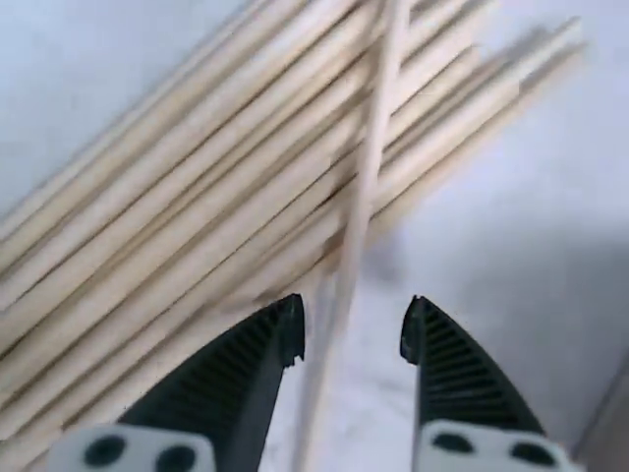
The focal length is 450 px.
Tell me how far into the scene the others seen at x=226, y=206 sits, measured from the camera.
14.3 cm.
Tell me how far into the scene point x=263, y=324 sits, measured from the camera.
11.6 cm.
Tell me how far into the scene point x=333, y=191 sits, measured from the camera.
14.6 cm.
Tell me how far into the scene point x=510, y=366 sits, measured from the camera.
16.0 cm.
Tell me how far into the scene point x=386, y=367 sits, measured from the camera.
15.7 cm.
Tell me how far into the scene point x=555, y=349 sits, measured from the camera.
16.1 cm.
